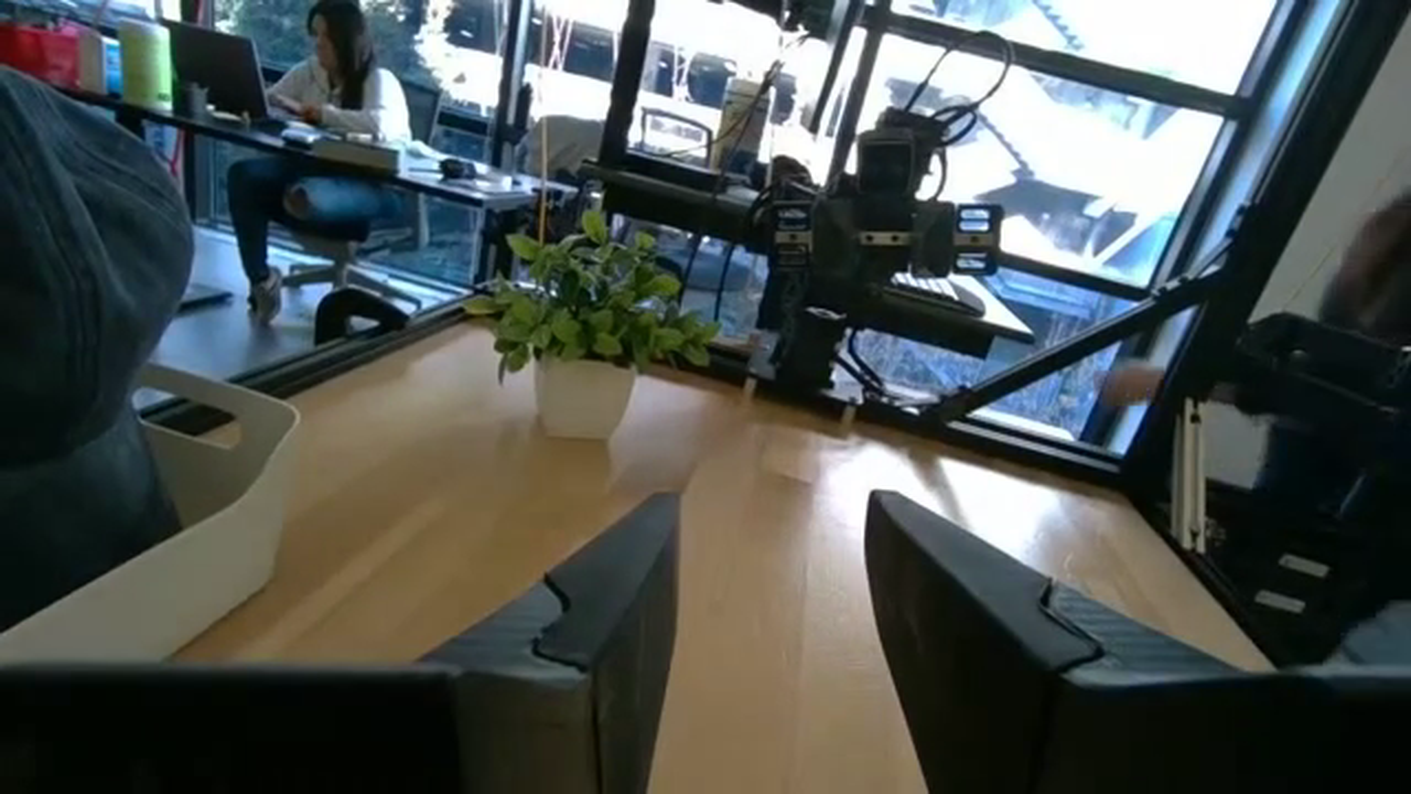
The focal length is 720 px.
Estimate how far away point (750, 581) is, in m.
0.435
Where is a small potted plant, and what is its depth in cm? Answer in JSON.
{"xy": [596, 320], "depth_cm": 50.7}
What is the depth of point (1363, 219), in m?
0.769
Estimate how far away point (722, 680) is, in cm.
34.1
